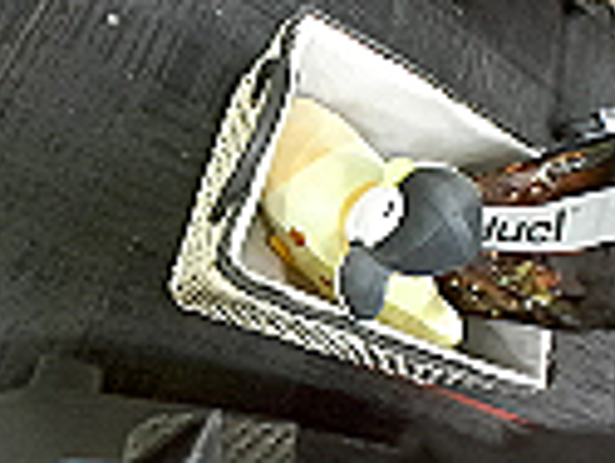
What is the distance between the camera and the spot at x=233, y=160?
around 44.1 centimetres
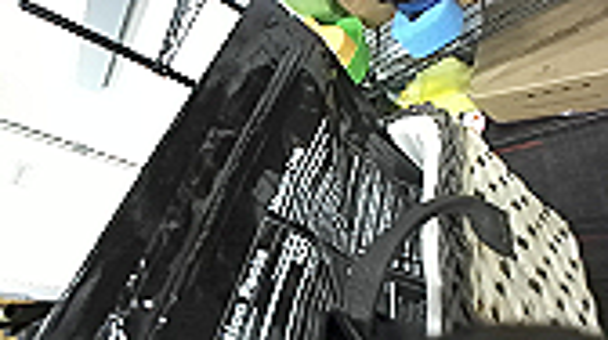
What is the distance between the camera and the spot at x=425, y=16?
around 49.2 centimetres
